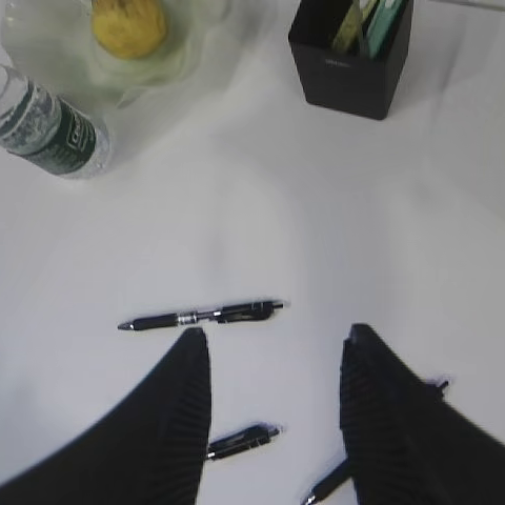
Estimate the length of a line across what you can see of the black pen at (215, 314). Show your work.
Actual size ≈ 13.6 cm
Edge pixels: (126, 322), (280, 309)
Size in the image = √((280 − 126)² + (322 − 309)²) = 155 px
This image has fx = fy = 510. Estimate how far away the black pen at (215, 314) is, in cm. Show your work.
Distance from the camera = focal length × actual size / size in the image = 510 × 13.6 / 155 = 44.7 cm
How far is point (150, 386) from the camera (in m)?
0.090
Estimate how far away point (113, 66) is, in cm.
51.2
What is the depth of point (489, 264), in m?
0.406
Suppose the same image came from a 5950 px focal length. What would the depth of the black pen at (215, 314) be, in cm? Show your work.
Distance from the camera = focal length × actual size / size in the image = 5950 × 13.6 / 155 = 522.1 cm
